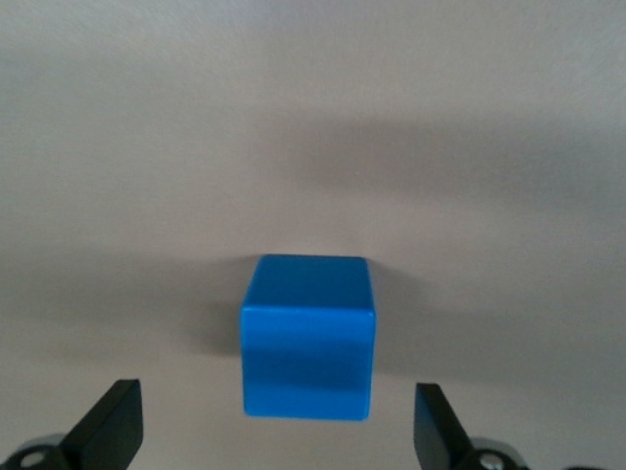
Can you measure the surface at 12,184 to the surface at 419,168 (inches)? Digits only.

6.9

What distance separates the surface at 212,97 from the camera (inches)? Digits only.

7.3

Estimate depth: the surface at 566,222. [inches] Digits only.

7.8

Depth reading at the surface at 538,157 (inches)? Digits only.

7.4

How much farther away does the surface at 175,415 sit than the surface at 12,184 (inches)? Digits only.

1.6

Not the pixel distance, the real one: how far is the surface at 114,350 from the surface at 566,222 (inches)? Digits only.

8.5

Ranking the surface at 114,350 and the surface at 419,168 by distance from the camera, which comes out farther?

surface at 114,350

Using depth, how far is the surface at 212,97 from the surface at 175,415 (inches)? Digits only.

6.3

